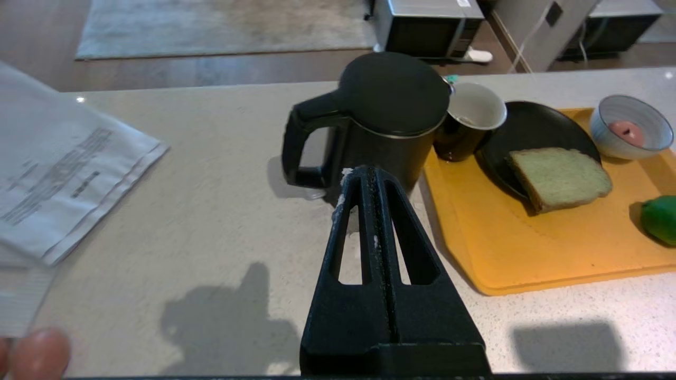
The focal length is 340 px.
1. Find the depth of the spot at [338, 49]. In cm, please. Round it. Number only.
203
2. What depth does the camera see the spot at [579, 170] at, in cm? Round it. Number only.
53
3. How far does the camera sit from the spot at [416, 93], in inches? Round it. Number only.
14
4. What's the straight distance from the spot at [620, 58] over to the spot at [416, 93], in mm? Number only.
2636
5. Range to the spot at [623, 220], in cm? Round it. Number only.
53
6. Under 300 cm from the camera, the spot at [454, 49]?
yes
